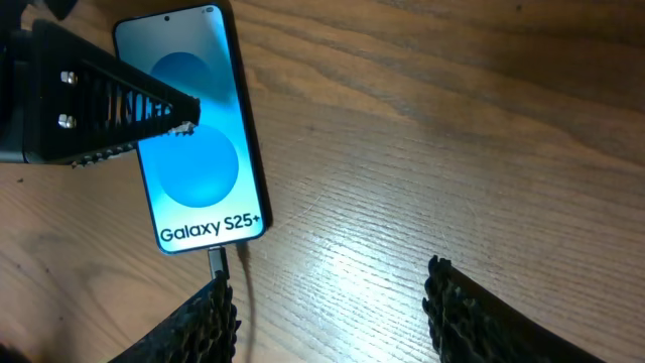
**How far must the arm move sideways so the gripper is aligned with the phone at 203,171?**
3.1 in to the left

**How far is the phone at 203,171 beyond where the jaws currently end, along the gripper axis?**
5.1 in

